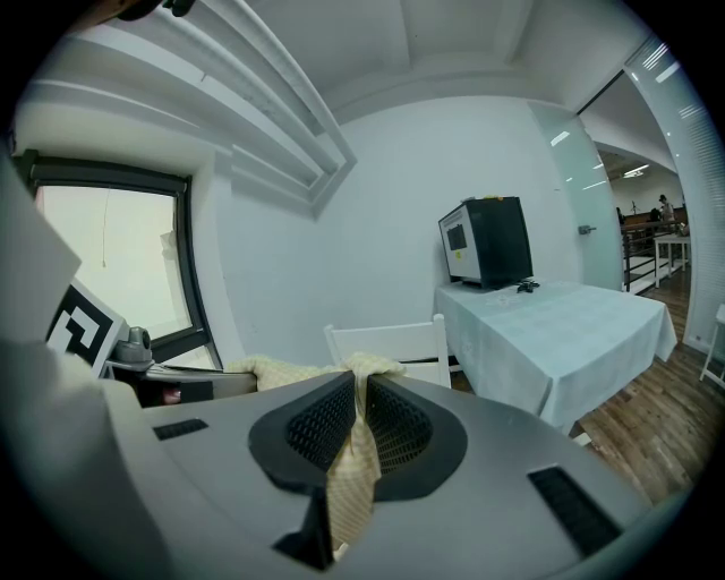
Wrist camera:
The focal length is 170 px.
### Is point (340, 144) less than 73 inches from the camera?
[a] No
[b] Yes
b

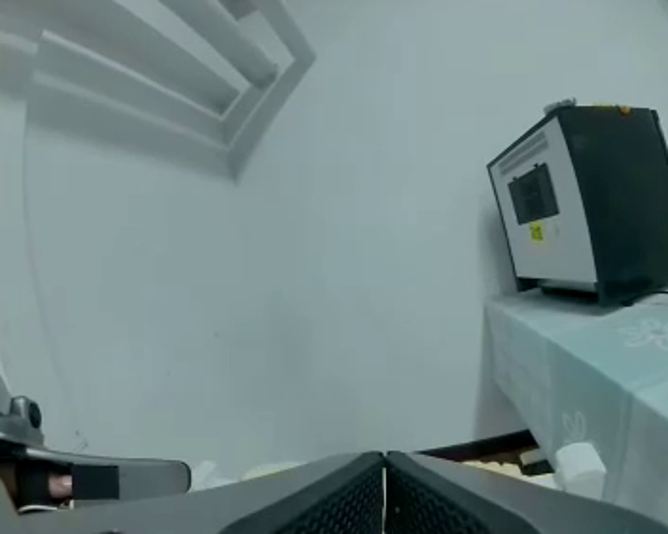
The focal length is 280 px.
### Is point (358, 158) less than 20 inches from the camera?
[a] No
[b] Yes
a

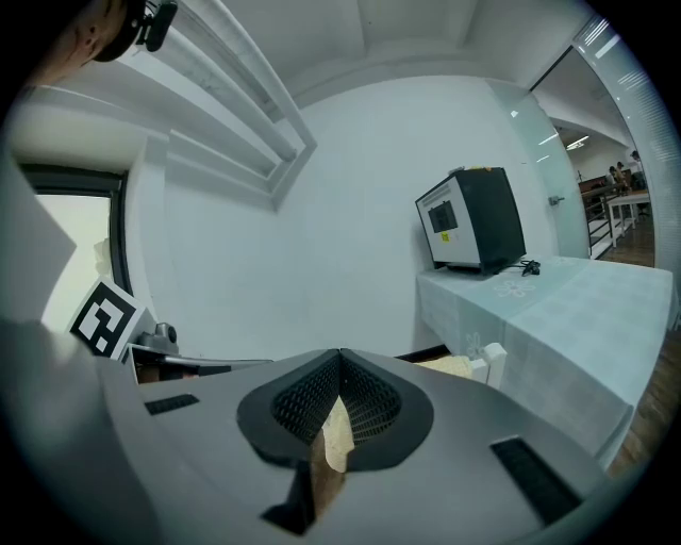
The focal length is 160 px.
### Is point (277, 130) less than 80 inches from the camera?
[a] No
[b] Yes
b

